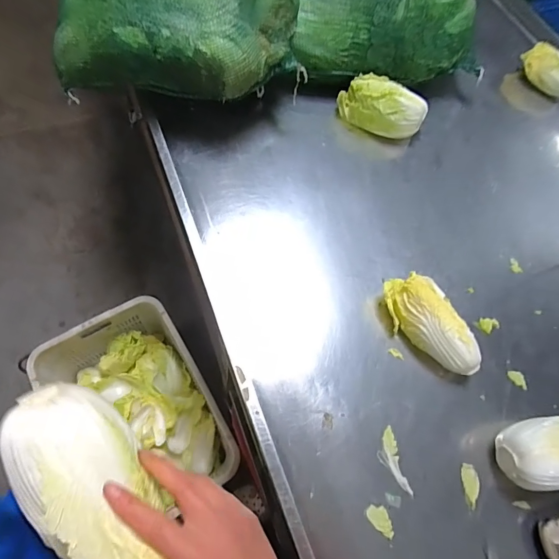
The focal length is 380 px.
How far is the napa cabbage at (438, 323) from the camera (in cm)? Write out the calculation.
Edges: (393, 278), (466, 375)
Real size ≈ 20.2 cm
Size in pixels = √((466 - 393)² + (375 - 278)²) = 121 px
Depth = focal length · real size / size in pixels = 380 · 20.2 / 121 = 63.4 cm
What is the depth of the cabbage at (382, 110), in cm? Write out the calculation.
Edges: (339, 92), (418, 131)
Real size ≈ 18.7 cm
Size in pixels = √((418 - 339)² + (131 - 92)²) = 88 px
Depth = focal length · real size / size in pixels = 380 · 18.7 / 88 = 80.8 cm
